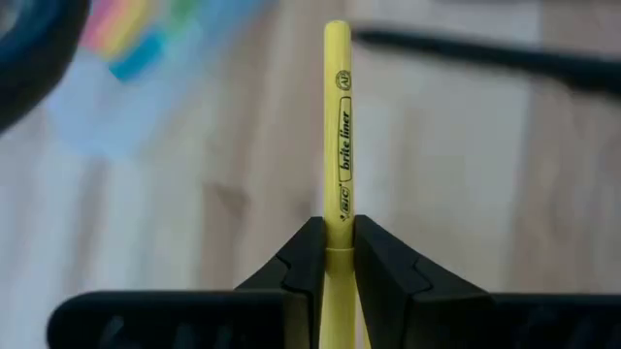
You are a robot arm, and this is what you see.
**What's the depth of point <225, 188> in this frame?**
Depth: 0.194 meters.

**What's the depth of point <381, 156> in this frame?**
Depth: 0.157 meters.

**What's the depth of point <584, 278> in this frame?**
Depth: 0.121 meters.

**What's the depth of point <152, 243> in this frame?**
Depth: 0.215 meters.

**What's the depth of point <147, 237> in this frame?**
Depth: 0.217 meters.

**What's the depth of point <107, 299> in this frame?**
Depth: 0.035 meters.

